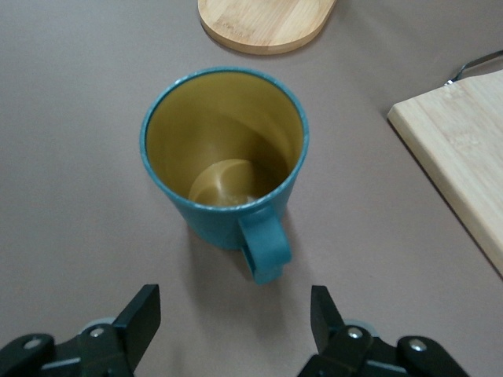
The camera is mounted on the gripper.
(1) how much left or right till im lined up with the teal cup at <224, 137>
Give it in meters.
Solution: Left by 0.011m
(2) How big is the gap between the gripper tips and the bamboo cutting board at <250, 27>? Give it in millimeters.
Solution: ~266mm
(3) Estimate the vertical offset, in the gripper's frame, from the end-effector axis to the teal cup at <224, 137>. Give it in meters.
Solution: Up by 0.096m
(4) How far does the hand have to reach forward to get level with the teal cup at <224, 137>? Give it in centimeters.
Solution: ~6.3cm
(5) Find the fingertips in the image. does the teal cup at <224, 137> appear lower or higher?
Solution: Higher
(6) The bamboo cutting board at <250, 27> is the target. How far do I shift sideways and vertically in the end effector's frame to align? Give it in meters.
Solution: Right by 0.006m; up by 0.214m
